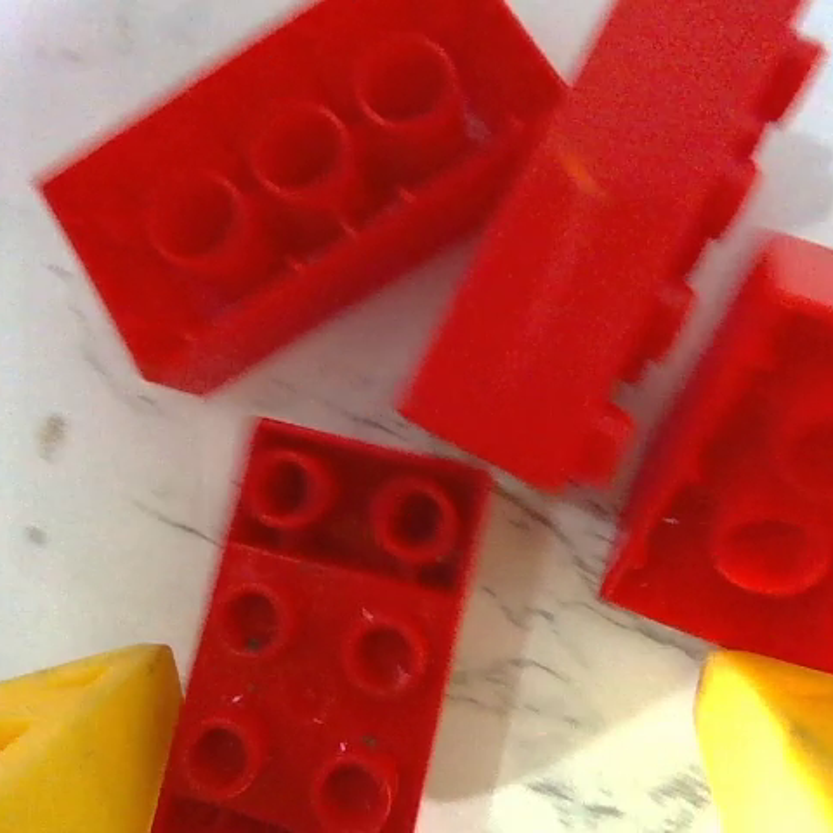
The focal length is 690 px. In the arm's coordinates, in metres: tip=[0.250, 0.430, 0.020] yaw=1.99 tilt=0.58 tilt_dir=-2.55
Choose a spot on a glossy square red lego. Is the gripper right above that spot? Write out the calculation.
Glossy square red lego: at (814, 476)
Going straight down, the gripper lands at: (439, 685)
Gap right in the picture: about 0.045 m
Gap up in the picture: about 0.027 m
Picture right, in the arm's axes = (cos(yaw), sin(yaw)) = (cos(1.99), sin(1.99)) = (-0.407, 0.913)
Picture up, in the arm's axes = (-sin(yaw), cos(yaw)) = (-0.913, -0.407)
Move = gap right * picture right + gap up * picture up = 0.045 * (-0.407, 0.913) + 0.027 * (-0.913, -0.407) = (-0.043, 0.030) m
Goal = tip + move = (0.250, 0.430) + (-0.043, 0.030) = (0.207, 0.460) m
Length of the move = sqrt((-0.043)^2 + 0.030^2) = 0.052 m
Lined up (within 0.02 m)? 0.052 >= 0.02, so no
